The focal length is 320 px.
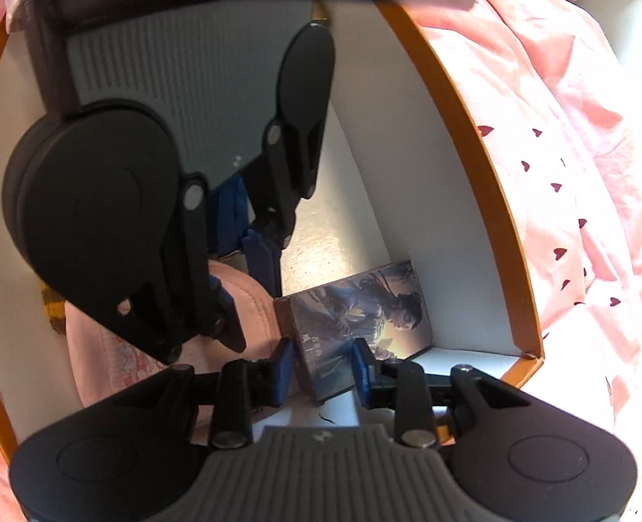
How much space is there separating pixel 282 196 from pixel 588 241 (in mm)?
330

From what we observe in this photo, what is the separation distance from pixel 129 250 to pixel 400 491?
0.073 m

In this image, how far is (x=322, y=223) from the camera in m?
0.214

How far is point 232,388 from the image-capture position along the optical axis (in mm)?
77

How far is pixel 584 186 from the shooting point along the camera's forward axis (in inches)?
11.09

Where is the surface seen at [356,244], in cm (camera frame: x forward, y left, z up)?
(21.7, -2.4, 1.1)

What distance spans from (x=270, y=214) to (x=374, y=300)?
0.282ft

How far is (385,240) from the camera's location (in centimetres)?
21.9

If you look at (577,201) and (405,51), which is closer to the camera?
(405,51)

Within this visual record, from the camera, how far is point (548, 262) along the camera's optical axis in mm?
216

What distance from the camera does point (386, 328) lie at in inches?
7.43

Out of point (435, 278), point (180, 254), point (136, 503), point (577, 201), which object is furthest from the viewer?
point (577, 201)

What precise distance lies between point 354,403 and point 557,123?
1.363 ft

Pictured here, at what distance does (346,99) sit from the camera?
8.14 inches

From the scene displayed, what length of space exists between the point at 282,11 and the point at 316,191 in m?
0.149

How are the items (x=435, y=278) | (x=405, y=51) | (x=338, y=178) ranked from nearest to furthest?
(x=405, y=51) → (x=435, y=278) → (x=338, y=178)

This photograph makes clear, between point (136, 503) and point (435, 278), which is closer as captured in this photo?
point (136, 503)

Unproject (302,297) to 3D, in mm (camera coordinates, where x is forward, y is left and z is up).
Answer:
(166, 10, -18)

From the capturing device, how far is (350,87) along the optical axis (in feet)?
0.646

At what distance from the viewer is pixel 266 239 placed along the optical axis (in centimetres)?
13.9

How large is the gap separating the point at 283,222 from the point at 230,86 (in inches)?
2.81

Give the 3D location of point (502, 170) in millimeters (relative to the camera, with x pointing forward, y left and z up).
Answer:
(214, -139, 70)

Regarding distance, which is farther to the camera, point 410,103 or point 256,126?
point 410,103
